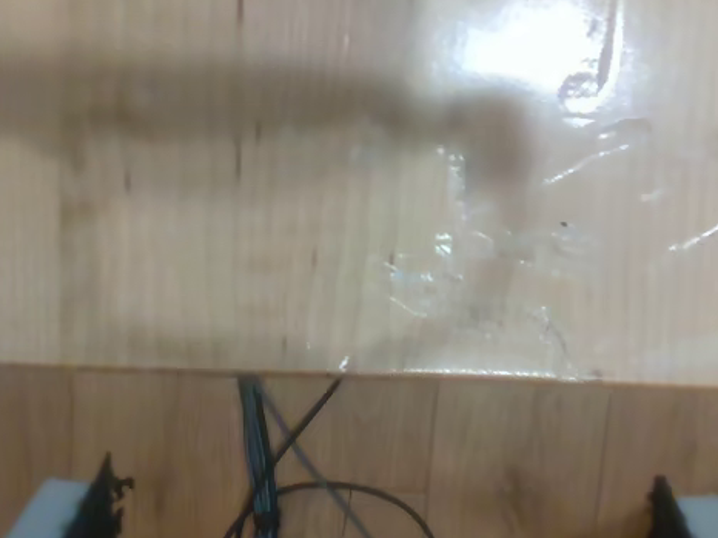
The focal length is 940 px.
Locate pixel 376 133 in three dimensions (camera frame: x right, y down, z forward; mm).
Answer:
(5, -35, 239)

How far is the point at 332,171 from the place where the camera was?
240mm

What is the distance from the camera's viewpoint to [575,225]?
24.6 cm

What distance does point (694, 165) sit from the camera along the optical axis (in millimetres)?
244

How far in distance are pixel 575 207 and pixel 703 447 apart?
79mm

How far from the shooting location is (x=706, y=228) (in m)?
0.248

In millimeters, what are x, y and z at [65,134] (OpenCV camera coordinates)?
(-72, -33, 236)

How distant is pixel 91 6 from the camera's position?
0.230 m

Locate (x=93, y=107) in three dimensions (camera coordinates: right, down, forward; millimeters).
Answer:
(-65, -40, 235)

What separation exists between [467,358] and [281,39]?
96 millimetres

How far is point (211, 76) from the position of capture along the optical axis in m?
0.234

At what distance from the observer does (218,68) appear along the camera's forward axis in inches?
9.22

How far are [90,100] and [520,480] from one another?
15.2cm

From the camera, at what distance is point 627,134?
0.794 feet

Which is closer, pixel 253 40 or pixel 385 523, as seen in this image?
pixel 253 40

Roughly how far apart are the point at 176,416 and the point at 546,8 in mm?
142

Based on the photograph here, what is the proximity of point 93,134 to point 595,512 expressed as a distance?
16.9cm

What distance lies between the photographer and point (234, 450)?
25.4cm
